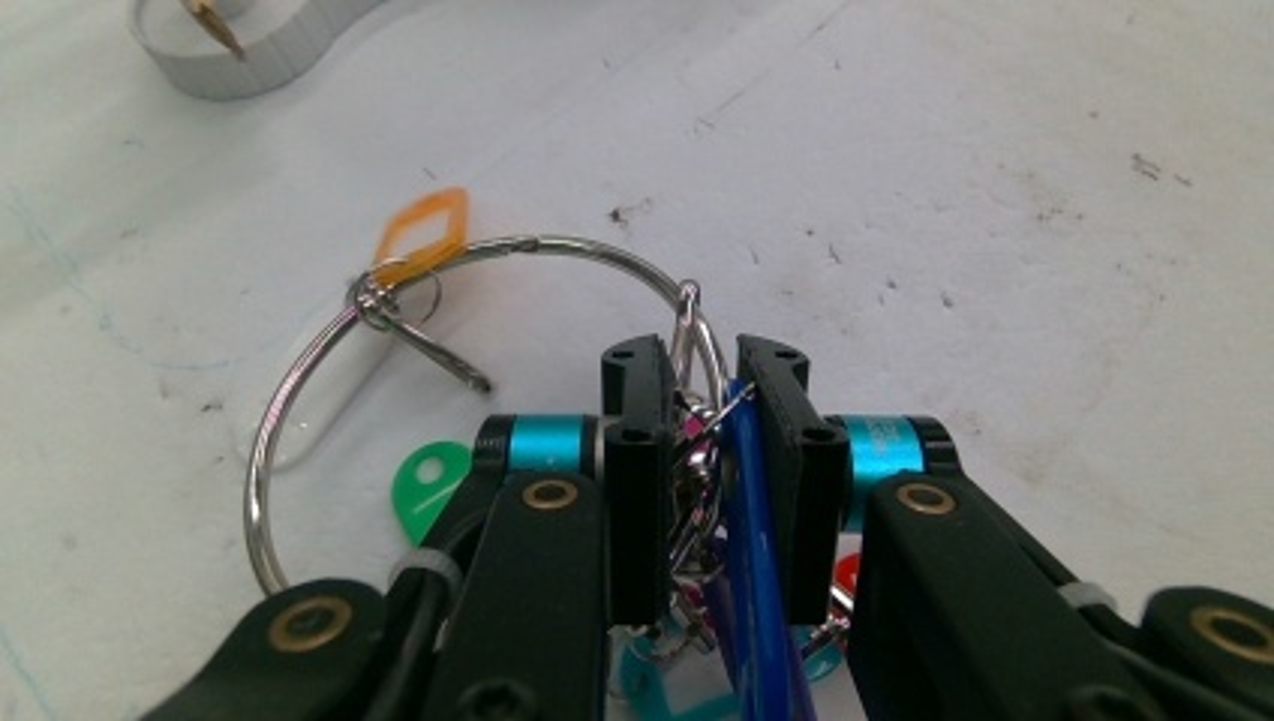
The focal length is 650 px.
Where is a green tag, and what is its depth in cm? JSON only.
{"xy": [437, 467], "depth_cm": 15.3}
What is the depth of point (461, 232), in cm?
17.6
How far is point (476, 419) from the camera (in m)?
0.16
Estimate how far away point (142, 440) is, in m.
0.16
